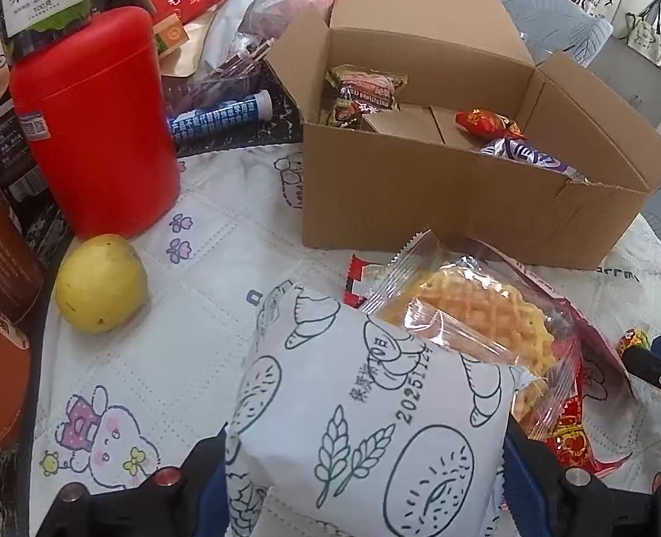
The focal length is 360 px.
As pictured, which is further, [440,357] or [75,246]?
[75,246]

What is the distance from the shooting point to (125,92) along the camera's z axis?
16.8 cm

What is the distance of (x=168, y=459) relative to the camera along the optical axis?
145 mm

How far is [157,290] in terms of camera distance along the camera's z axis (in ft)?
0.676

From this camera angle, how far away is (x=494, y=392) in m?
0.083

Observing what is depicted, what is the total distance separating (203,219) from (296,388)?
0.198 meters

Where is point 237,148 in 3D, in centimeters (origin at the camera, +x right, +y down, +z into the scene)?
(-8.4, -10.8, 30.3)

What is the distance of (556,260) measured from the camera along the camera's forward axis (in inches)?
8.86

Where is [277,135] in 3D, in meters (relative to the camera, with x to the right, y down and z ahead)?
(-0.050, -0.123, 0.316)

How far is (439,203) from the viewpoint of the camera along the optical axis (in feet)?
0.626

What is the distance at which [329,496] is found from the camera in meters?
0.060

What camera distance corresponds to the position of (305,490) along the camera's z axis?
0.199 ft

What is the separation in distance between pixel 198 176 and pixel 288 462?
262 mm

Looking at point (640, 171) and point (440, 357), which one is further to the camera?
point (640, 171)

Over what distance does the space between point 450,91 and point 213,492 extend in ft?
1.350

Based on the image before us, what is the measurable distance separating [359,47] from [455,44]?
101 millimetres

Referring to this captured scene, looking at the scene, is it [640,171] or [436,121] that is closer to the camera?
[640,171]

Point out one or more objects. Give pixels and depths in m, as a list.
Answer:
- white bread packet (370, 427): 0.069 m
